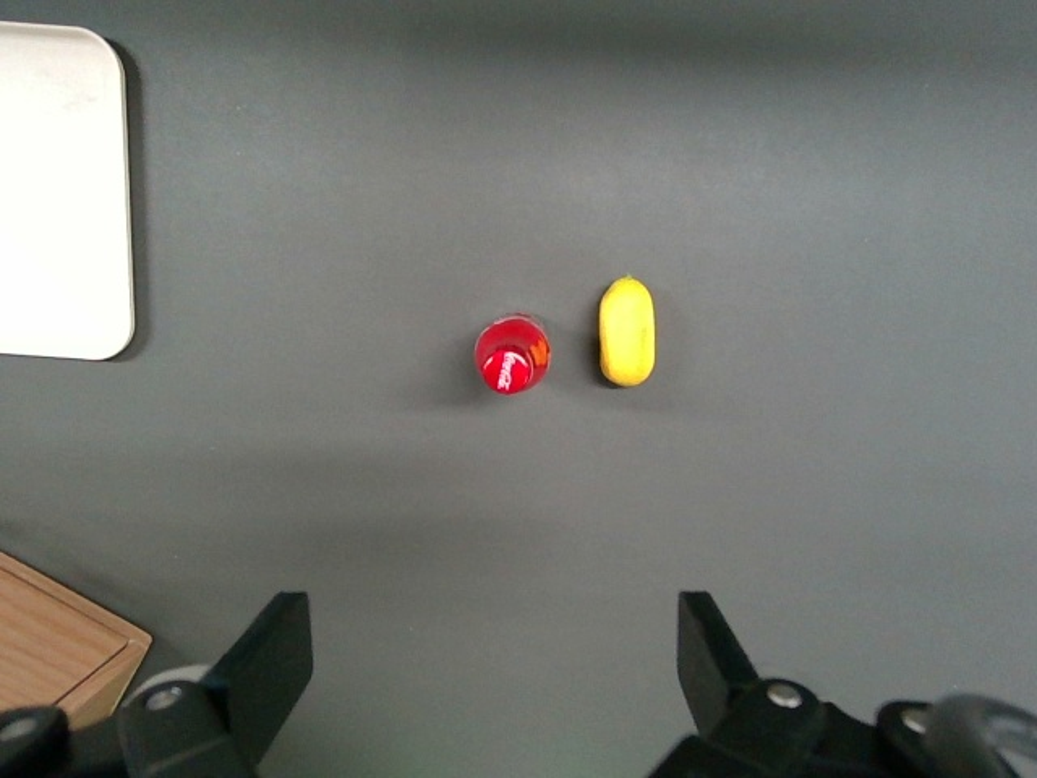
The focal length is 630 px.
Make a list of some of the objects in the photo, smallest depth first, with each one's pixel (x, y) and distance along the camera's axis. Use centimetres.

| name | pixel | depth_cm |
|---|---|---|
| red bottle | [512, 354] | 35.7 |
| white plastic tray | [67, 266] | 53.3 |
| brown wooden box | [59, 647] | 53.8 |

